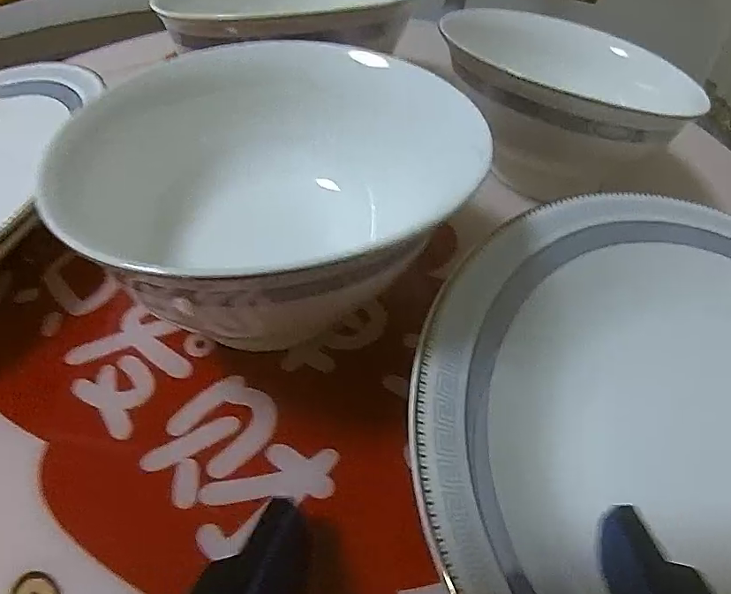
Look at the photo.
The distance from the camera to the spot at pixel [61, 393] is 16.6 centimetres.
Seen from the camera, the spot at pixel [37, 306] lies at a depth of 19.0 centimetres.
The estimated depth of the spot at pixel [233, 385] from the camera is 17.2 centimetres.
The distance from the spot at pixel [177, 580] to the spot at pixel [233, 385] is 6.4 centimetres.
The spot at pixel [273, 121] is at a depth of 21.2 centimetres.
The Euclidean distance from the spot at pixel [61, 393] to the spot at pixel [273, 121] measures 12.8 centimetres.
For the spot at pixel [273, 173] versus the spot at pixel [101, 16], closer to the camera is the spot at pixel [273, 173].
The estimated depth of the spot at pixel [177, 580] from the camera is 12.8 centimetres.
